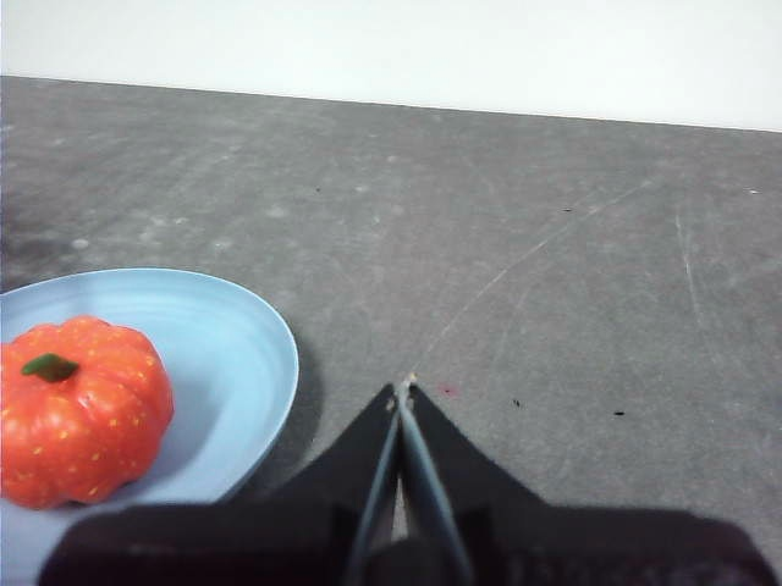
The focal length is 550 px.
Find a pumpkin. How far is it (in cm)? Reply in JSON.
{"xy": [81, 409], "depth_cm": 20.3}
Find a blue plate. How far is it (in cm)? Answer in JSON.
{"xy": [251, 353], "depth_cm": 30.3}
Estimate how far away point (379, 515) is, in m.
0.095
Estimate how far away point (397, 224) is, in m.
0.451
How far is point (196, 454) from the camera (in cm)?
25.3
